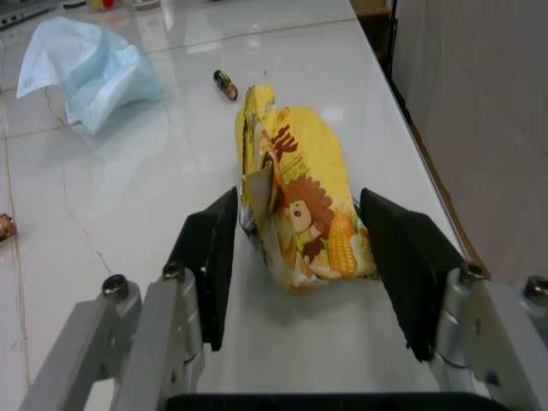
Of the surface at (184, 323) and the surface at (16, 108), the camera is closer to the surface at (184, 323).
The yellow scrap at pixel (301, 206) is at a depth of 108 millimeters.
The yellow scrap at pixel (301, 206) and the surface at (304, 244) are 11 millimeters apart.
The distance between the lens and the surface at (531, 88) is 728 millimeters.
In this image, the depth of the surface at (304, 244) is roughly 104 millimeters.
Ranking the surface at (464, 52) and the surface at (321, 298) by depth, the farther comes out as the surface at (464, 52).
